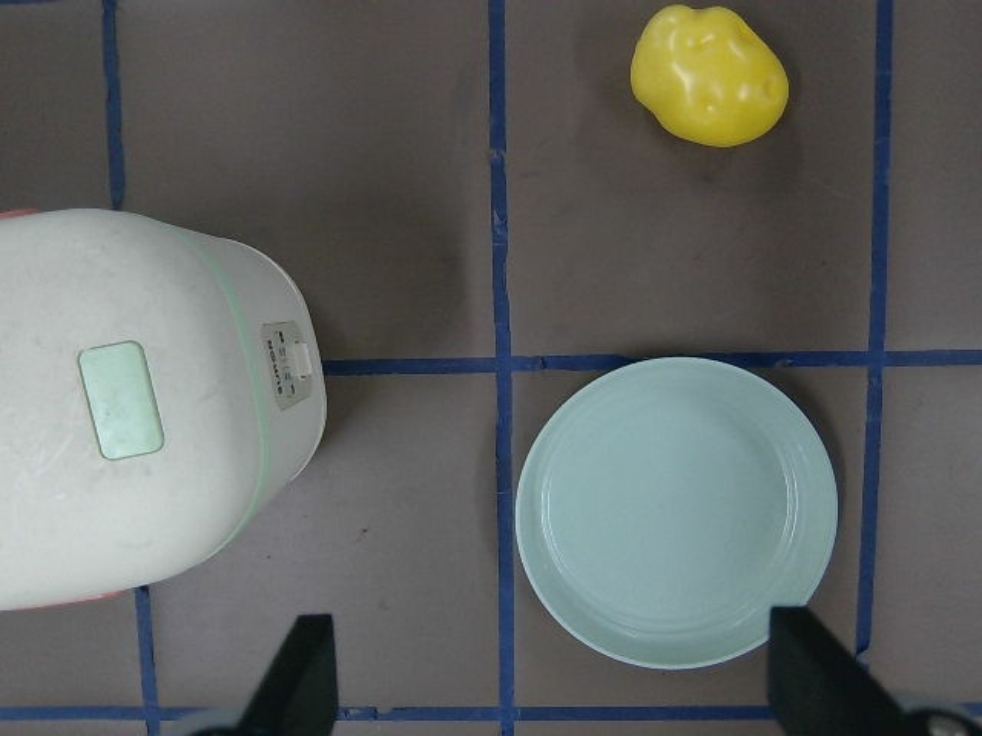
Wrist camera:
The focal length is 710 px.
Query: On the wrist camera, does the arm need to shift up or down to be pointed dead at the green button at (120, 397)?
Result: up
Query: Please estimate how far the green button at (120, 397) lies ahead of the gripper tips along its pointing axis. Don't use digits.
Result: thirteen centimetres
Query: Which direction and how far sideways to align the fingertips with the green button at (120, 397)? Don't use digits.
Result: left by sixteen centimetres
